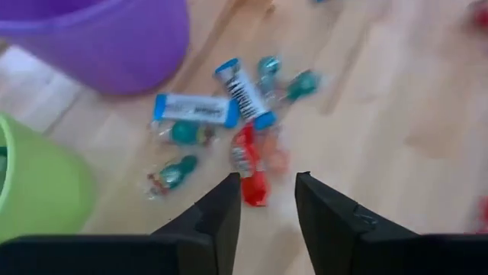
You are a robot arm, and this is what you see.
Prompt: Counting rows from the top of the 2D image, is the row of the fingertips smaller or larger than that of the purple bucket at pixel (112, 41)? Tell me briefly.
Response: The row number is larger for the fingertips.

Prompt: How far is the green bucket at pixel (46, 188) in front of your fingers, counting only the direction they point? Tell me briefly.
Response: Around 6.3 cm to go.

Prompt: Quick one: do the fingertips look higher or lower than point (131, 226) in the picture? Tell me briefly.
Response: In the picture, the fingertips appear higher than point (131, 226).

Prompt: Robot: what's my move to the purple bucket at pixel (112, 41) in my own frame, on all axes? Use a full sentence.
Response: Move 11.1 cm to the left, 6.2 cm up and 10.0 cm forward.

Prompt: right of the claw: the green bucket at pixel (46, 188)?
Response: No.

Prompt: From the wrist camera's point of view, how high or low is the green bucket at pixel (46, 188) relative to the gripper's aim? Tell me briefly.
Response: Shift 4.2 cm down to line up.

